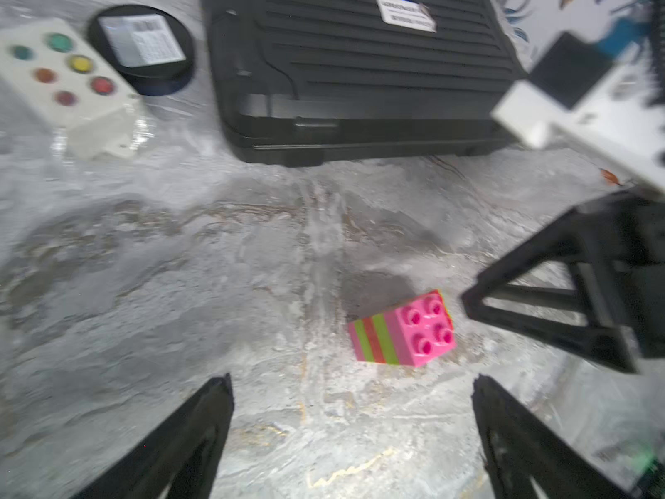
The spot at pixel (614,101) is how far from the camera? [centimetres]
11.9
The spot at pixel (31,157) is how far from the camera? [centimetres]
22.5
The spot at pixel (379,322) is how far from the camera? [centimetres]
19.0
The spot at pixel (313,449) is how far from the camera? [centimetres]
21.7
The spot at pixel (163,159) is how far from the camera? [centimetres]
25.0
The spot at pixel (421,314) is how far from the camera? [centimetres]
16.4
